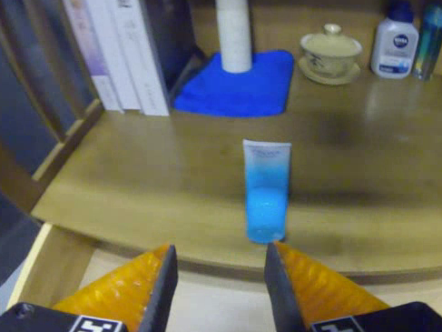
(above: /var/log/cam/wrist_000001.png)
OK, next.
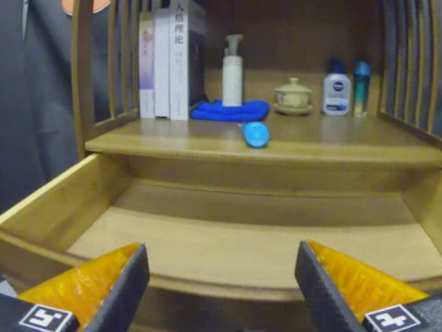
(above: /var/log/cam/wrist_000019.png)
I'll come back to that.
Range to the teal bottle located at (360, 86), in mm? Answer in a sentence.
The teal bottle located at (360, 86) sits 572 millimeters from the camera.
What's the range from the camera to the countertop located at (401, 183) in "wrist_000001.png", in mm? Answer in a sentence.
In camera coordinates, the countertop located at (401, 183) in "wrist_000001.png" has a depth of 244 millimeters.
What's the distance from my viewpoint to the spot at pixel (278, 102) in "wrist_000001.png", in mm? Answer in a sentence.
Measured from the camera, the spot at pixel (278, 102) in "wrist_000001.png" is 344 millimeters away.
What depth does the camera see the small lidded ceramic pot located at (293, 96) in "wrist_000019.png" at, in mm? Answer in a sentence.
The range from the camera to the small lidded ceramic pot located at (293, 96) in "wrist_000019.png" is 569 millimeters.
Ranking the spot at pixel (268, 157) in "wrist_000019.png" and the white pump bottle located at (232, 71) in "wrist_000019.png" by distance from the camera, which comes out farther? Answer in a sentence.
Comparing the spot at pixel (268, 157) in "wrist_000019.png" with the white pump bottle located at (232, 71) in "wrist_000019.png", the object at greater depth is the white pump bottle located at (232, 71) in "wrist_000019.png".
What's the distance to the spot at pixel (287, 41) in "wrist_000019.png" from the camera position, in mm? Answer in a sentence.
Along the camera's viewing axis, the spot at pixel (287, 41) in "wrist_000019.png" is 587 millimeters out.
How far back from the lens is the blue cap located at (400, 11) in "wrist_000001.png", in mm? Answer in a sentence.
From the lens, the blue cap located at (400, 11) in "wrist_000001.png" is about 274 millimeters away.
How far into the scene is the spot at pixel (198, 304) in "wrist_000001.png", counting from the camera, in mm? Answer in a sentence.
Seen from the camera, the spot at pixel (198, 304) in "wrist_000001.png" lies at a depth of 306 millimeters.
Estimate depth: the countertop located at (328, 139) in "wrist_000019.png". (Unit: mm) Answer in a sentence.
By my estimate, the countertop located at (328, 139) in "wrist_000019.png" is 421 millimeters from the camera.
